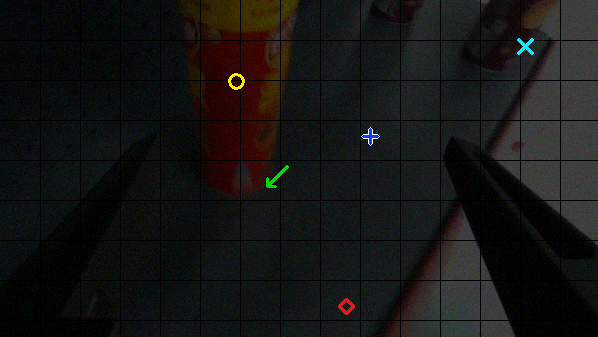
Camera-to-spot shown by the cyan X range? 44 cm
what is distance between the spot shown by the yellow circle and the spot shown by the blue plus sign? 20 cm
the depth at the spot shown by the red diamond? 27 cm
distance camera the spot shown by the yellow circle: 21 cm
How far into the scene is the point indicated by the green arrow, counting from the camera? 33 cm
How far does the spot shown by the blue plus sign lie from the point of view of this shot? 38 cm
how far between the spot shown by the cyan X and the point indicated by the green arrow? 36 cm
